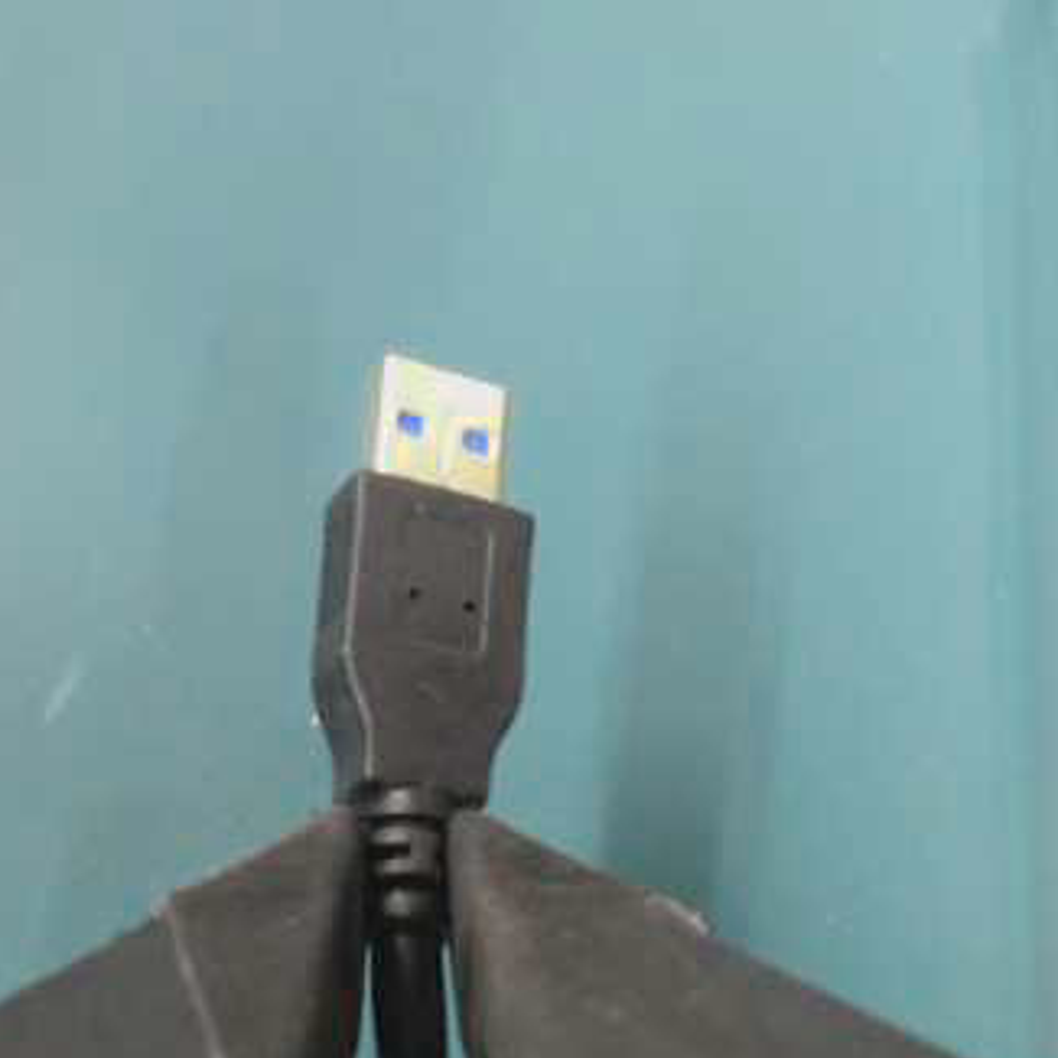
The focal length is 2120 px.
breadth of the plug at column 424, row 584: 0.016 m.
